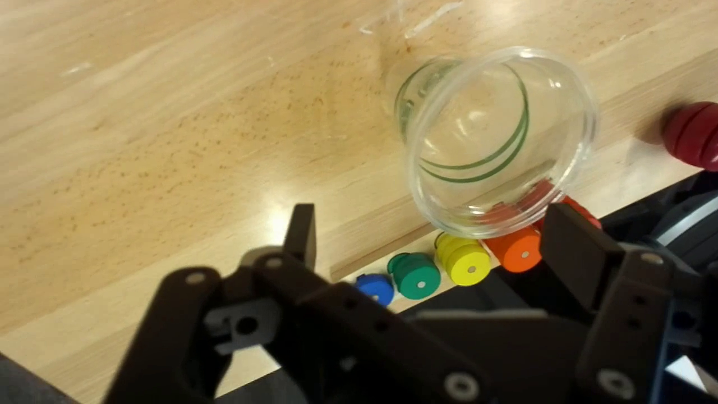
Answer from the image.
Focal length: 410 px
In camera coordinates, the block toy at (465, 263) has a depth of 31.8 cm.
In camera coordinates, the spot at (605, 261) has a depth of 12.3 cm.
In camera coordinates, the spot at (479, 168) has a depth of 31.3 cm.
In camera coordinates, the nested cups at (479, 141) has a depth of 31.3 cm.
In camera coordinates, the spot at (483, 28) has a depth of 28.2 cm.
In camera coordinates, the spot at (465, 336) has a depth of 8.8 cm.
